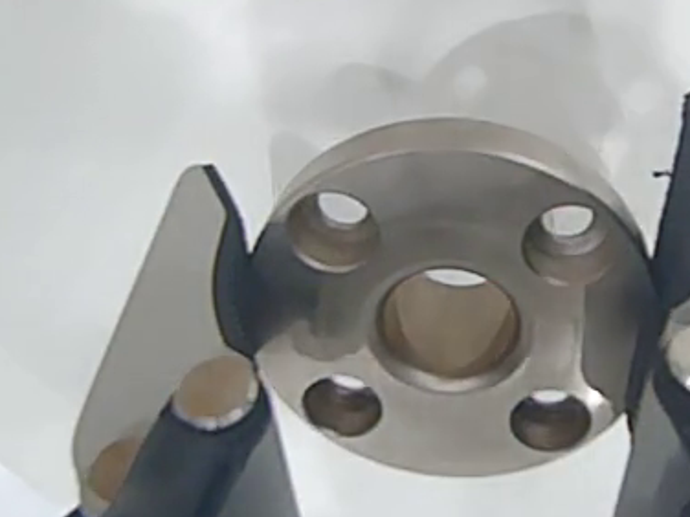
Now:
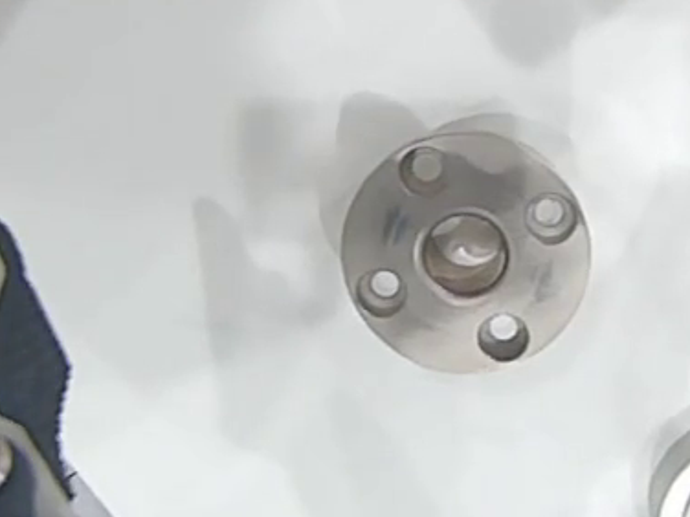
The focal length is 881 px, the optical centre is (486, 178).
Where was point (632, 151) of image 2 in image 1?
[674, 7]
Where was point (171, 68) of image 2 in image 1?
[35, 13]
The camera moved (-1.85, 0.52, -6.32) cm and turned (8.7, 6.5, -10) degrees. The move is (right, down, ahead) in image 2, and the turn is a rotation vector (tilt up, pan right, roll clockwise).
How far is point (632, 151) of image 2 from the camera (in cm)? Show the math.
Same point in image 1: (674, 7)
Lens distortion: small
With the camera's turn undone = (674, 7) rotated by (-8.7, -6.5, 10) degrees = (584, 170)
Shift in x = 584 - 632 = -48 px
Pixels from centre = 584 - 486 = 98 px
Depth = (focal length × move right - pixels from centre × move ahead) / shift = (881 × (-1.85) - 98 × (-6.32)) / (-48) = (-1629.85 - (-619.36)) / (-48) = -1010.49 / (-48) = 21.1 cm
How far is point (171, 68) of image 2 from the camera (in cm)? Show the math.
Same point in image 1: (35, 13)
Lens distortion: small
With the camera's turn undone = (35, 13) rotated by (-8.7, -6.5, 10) degrees = (-60, 55)
Shift in x = -60 - 171 = -231 px
Pixels from centre = -60 - 486 = -546 px
Depth = (focal length × move right - pixels from centre × move ahead) / shift = (881 × (-1.85) - (-546) × (-6.32)) / (-231) = (-1629.85 - 3450.72) / (-231) = -5080.57 / (-231) = 22.0 cm
